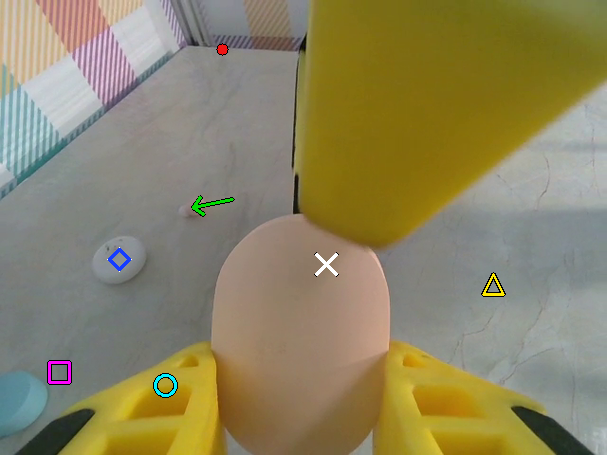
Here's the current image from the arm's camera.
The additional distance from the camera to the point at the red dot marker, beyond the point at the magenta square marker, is 35.5 centimeters.
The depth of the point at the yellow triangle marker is 29.0 centimeters.
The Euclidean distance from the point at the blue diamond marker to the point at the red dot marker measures 46.5 centimeters.
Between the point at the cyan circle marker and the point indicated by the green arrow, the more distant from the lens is the point indicated by the green arrow.
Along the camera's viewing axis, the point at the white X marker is 7.9 centimeters out.
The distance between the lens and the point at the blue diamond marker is 34.3 centimeters.
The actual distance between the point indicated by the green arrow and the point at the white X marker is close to 32.8 centimeters.
